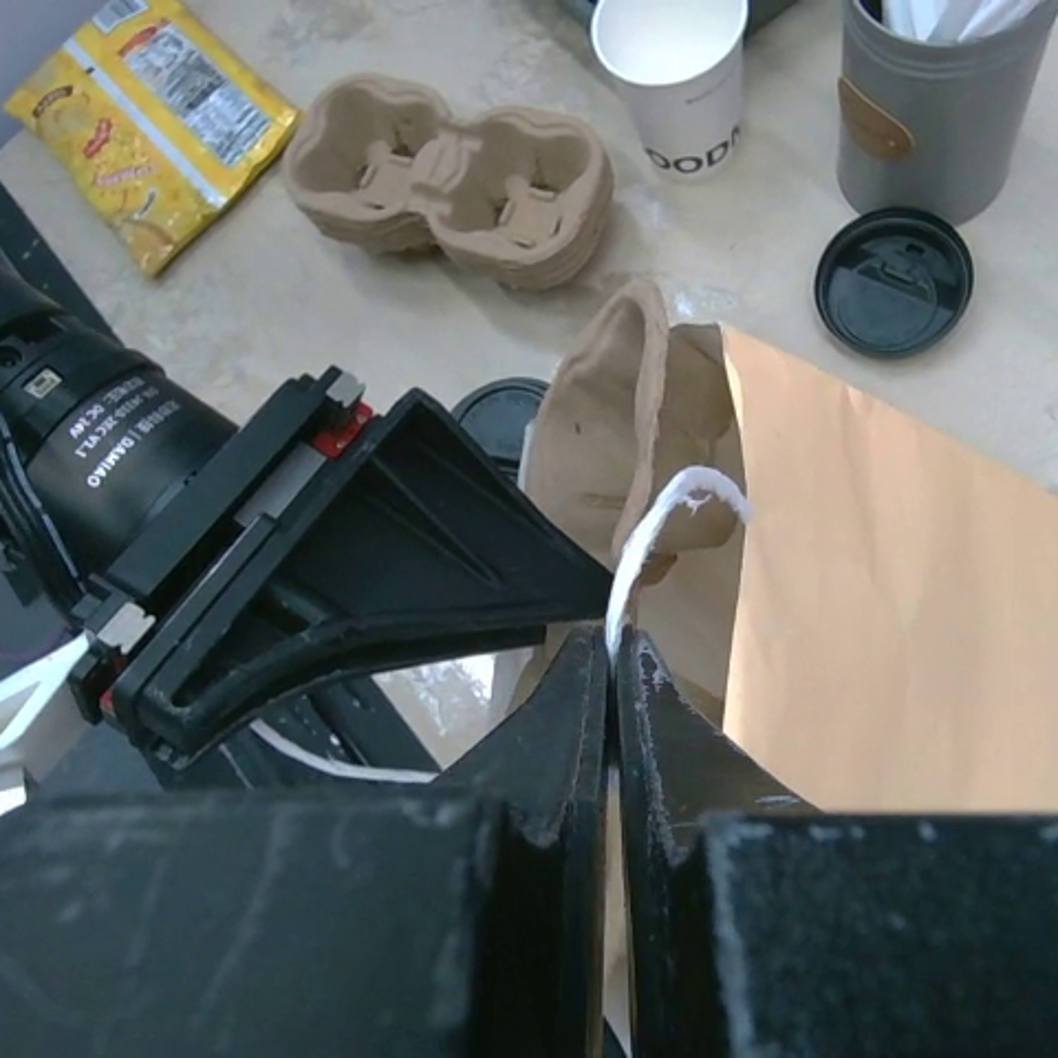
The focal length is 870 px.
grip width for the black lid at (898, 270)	0.091 m
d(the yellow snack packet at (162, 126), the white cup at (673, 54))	0.427 m
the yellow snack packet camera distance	0.670 m
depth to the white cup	0.501 m
